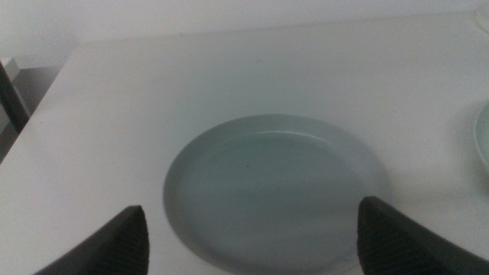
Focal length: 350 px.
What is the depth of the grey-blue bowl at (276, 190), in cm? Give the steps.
Actual size ≈ 19.2 cm
Edge pixels: (163, 194), (390, 194)
Apparent size = 390 − 163 = 227 px
Distance from the camera = focal length × actual size / apparent size = 350 × 19.2 / 227 = 29.6 cm
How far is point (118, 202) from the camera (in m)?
0.30
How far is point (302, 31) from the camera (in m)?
0.60
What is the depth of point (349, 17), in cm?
60.7
